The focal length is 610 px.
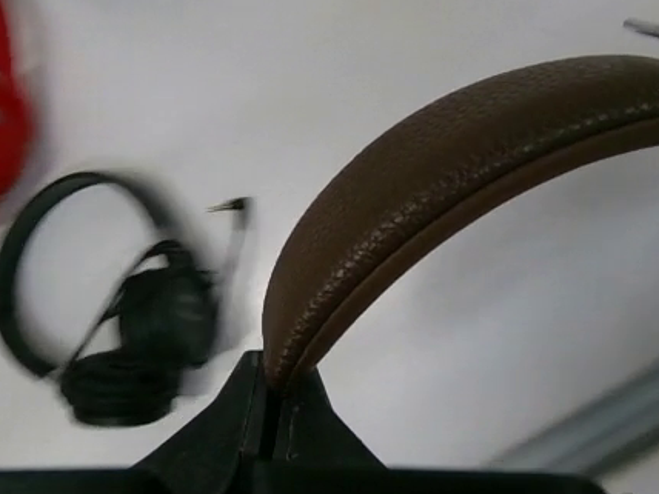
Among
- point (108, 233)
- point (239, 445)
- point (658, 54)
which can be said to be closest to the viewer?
point (239, 445)

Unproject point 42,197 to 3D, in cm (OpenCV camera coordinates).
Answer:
(-19.4, -3.3, 40.4)

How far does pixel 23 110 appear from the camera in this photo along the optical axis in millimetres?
396

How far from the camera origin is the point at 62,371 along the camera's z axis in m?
0.366

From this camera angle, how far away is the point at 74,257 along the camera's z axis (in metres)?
0.418

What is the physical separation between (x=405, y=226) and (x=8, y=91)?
1.223 feet

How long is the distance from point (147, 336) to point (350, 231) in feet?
0.865

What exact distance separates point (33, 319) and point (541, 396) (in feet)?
1.149

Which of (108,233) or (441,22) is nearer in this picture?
(441,22)

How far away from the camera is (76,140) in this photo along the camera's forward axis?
1.376ft

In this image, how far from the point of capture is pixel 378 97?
0.385 metres

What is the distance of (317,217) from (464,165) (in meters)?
0.030

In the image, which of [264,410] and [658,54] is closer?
[264,410]

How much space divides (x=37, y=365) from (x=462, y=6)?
35.5cm

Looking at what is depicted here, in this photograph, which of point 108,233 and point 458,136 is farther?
point 108,233

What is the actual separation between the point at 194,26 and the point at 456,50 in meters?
0.169

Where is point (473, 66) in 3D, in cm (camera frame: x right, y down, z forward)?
(8.6, -10.7, 37.6)

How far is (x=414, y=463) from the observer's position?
1.249 feet

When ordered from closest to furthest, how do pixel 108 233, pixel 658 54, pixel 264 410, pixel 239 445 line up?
pixel 239 445
pixel 264 410
pixel 658 54
pixel 108 233

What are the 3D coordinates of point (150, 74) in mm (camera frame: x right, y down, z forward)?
(-120, -115, 410)

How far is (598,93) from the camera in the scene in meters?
0.102

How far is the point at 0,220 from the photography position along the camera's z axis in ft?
1.398

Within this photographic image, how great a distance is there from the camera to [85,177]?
1.312 feet
